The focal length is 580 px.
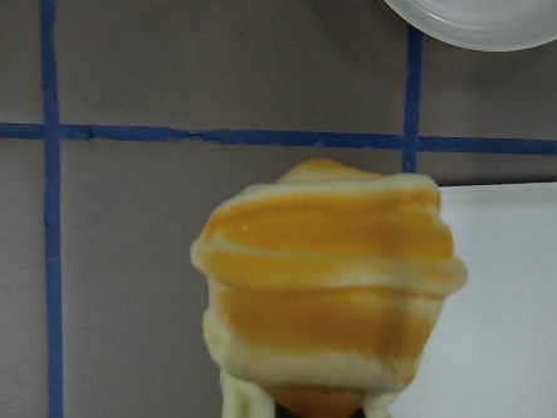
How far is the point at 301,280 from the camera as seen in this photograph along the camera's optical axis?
0.483 ft

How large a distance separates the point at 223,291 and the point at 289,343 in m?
0.023

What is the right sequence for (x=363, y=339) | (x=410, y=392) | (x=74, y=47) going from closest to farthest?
(x=363, y=339) < (x=74, y=47) < (x=410, y=392)

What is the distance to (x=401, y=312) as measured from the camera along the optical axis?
0.484 feet

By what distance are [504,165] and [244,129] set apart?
0.179 metres

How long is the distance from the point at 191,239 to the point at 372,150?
136mm

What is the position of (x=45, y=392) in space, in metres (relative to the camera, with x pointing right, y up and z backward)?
(-0.161, -0.126, -0.401)

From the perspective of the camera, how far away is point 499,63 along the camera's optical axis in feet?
1.277

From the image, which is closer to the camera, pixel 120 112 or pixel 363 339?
pixel 363 339

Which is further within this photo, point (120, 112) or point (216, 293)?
point (120, 112)

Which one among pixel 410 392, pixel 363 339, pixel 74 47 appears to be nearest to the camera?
pixel 363 339

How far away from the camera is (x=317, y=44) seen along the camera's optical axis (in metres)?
0.382

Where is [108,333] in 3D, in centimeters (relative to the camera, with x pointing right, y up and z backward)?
(-11.6, -8.5, -39.8)

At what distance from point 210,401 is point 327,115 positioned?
214 mm

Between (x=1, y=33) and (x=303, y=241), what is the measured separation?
0.310 m

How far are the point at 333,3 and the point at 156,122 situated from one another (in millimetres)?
140

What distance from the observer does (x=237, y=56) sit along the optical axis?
381mm

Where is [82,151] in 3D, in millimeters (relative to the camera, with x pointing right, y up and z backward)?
(-129, 38, -383)

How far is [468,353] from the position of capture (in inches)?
16.15

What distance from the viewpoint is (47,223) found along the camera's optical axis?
15.25 inches

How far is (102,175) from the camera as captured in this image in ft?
1.264

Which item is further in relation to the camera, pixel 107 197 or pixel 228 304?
pixel 107 197

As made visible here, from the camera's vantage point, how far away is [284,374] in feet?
0.464
